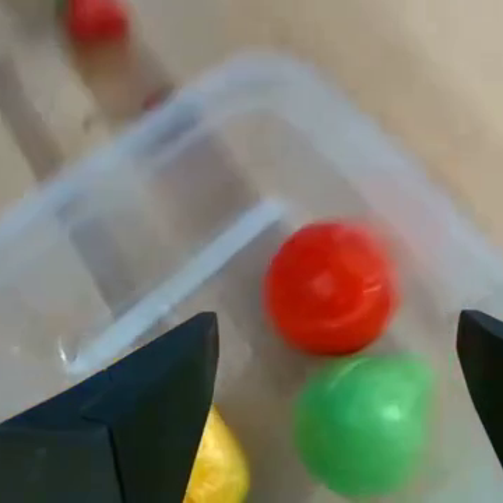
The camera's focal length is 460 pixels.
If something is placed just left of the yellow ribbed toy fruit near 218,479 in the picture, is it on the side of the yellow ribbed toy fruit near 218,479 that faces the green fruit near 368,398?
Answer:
No.
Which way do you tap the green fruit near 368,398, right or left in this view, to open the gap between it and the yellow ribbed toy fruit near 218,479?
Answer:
Right.
